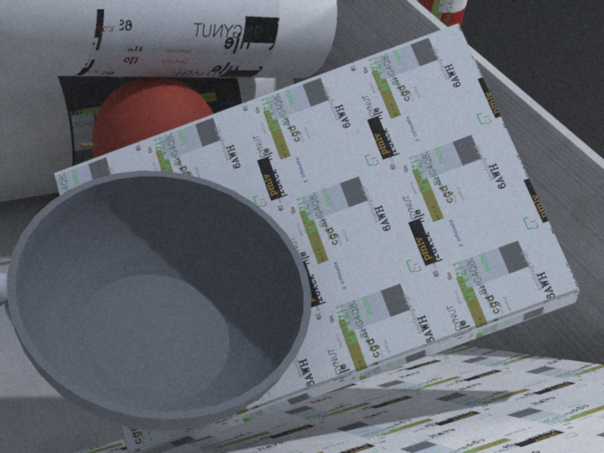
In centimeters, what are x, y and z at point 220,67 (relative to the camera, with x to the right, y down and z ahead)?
(-4.7, -9.1, 59.9)

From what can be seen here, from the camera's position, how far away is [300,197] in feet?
1.468

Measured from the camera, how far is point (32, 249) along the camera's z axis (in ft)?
1.311

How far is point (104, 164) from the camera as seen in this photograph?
467 millimetres

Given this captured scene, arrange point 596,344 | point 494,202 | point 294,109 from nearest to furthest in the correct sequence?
point 494,202, point 294,109, point 596,344

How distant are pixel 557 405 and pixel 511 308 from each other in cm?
4.2

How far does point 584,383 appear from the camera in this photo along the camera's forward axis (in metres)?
0.442

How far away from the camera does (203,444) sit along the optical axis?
17.60 inches

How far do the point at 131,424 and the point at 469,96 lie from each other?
0.202 metres

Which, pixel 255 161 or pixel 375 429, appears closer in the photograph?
pixel 375 429

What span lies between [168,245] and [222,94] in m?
0.256

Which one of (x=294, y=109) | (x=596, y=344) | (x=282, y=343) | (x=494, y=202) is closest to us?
(x=282, y=343)

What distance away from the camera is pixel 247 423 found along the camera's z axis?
1.543ft

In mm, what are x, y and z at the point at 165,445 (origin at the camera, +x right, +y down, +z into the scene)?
(-56, 90, 428)

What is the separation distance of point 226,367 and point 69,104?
0.276 m

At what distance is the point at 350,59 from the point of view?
0.674 meters

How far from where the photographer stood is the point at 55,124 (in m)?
0.629

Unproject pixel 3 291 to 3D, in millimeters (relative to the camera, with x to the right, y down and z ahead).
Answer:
(-168, 37, 590)

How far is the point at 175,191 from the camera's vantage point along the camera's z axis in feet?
1.414

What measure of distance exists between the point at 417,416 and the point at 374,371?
0.027 m

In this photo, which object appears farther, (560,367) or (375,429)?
(560,367)

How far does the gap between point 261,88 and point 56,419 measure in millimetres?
264

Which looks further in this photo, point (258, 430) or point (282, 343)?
point (258, 430)
